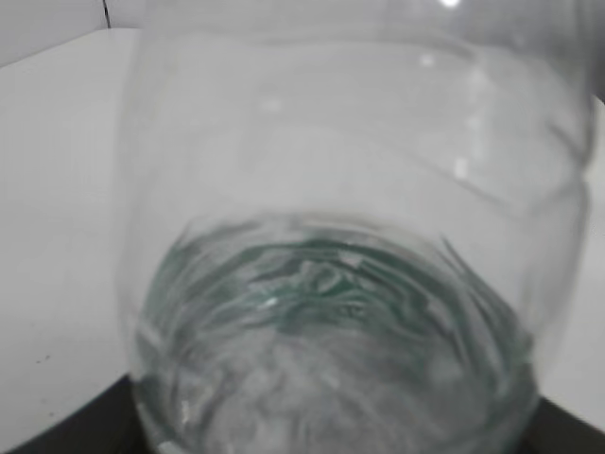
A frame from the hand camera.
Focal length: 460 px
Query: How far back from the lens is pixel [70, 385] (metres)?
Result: Depth: 0.165 metres.
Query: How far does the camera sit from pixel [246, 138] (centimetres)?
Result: Depth: 34.3 centimetres.
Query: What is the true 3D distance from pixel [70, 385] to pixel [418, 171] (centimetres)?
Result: Roughly 23.8 centimetres.
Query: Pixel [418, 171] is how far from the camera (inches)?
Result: Depth: 12.5 inches.
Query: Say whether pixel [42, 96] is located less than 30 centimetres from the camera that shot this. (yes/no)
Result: no
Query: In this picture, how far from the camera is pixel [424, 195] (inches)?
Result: About 11.5 inches from the camera.
